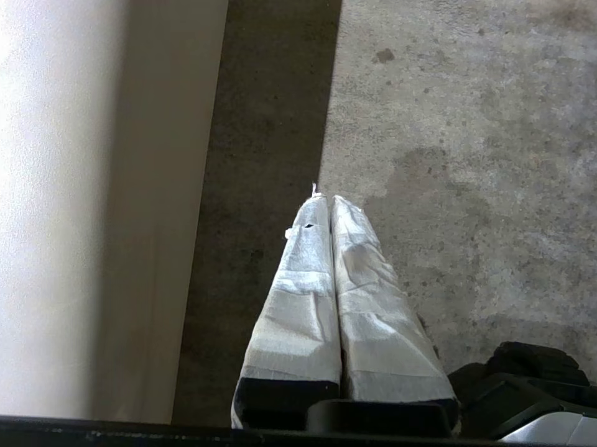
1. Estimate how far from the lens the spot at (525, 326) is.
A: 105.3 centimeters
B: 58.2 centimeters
B: 58.2 centimeters
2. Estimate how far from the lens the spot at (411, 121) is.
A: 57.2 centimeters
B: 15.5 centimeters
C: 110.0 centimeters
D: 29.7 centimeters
A: 57.2 centimeters
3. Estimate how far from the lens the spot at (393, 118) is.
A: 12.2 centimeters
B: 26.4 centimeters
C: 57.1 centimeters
C: 57.1 centimeters
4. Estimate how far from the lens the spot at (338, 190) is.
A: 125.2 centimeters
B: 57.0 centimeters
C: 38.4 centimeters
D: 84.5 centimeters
B: 57.0 centimeters
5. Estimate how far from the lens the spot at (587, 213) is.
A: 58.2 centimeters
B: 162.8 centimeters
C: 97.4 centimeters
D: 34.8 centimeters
A: 58.2 centimeters
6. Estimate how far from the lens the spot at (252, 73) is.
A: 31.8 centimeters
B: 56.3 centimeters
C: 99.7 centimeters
B: 56.3 centimeters
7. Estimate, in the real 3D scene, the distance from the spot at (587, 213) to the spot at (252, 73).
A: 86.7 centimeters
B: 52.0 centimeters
B: 52.0 centimeters
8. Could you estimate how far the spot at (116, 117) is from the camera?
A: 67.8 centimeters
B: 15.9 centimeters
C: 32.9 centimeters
B: 15.9 centimeters
